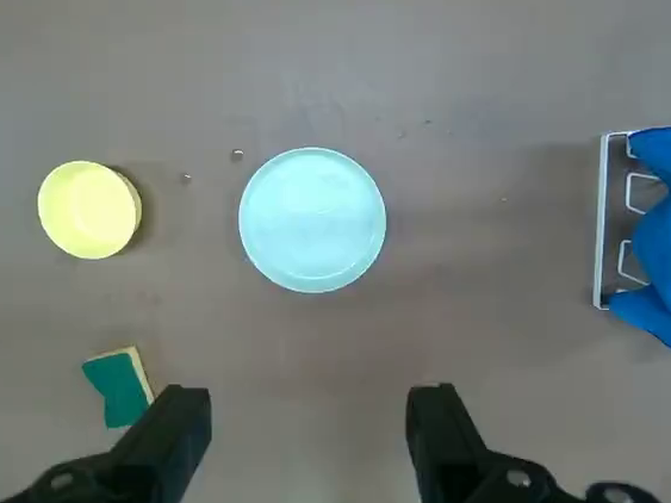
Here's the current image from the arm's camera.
how far away is the small metal rack near column 615, row 222 from the camera in this shot
Measure in cm. A rough figure will do. Reply in plain English.
I'd say 58 centimetres.
What's the camera depth reading for the spot at column 45, row 200? Measure in cm. A rough figure will do. Reply in plain English.
About 56 centimetres from the camera.
distance camera the spot at column 316, row 402
Measure in cm. A rough figure will do. Reply in plain English.
65 centimetres, roughly.
Which is the more distant of the spot at column 522, row 409 and the spot at column 646, row 97? Reply in plain English.
The spot at column 522, row 409 lies farther out.
Please estimate how far the spot at column 45, row 200 lies from the spot at column 346, row 36. Measure in cm. A rough figure will do. Reply in plain English.
It's about 41 centimetres.
